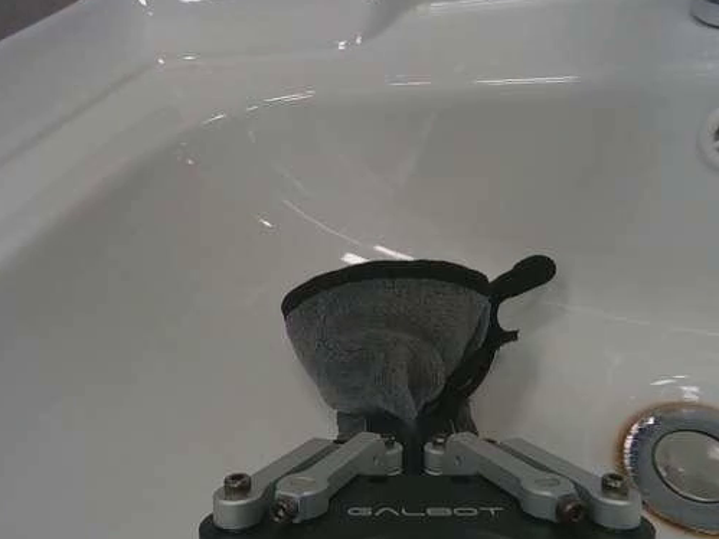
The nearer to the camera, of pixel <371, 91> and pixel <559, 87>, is pixel <559, 87>.
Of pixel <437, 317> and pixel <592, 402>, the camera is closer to pixel <437, 317>.
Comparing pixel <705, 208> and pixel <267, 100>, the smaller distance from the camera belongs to pixel <705, 208>.
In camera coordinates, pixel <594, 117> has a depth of 25 cm.
